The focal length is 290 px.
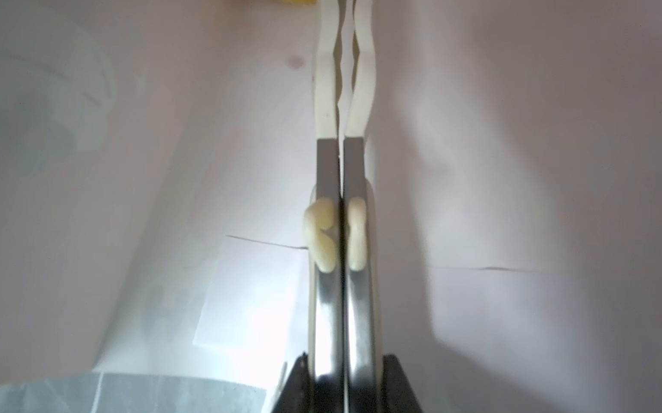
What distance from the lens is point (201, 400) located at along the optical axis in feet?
0.51

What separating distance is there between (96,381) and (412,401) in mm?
191

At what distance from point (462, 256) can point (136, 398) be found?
187 mm

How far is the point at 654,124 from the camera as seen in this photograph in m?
0.12

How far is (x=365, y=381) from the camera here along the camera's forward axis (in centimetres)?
7.6

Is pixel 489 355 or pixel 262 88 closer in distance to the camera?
pixel 489 355

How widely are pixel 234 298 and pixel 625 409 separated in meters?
0.18

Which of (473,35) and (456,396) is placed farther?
(473,35)

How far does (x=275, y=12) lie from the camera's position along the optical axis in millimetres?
179

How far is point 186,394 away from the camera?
0.515ft

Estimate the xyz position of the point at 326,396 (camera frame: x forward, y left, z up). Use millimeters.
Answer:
(75, 1, -46)

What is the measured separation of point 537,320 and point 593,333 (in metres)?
0.02

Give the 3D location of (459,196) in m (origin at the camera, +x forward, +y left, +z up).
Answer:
(0.137, -0.063, 0.004)

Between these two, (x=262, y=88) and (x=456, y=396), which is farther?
(x=262, y=88)

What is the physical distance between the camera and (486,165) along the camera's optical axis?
13.7 centimetres

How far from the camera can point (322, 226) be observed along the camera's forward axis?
0.09m

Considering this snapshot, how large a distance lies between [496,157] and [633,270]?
0.07 meters

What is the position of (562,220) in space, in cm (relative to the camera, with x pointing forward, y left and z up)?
(12.6, -10.5, -0.6)

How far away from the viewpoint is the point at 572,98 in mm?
134

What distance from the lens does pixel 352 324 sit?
0.08m

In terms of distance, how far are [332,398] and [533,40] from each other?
0.579ft
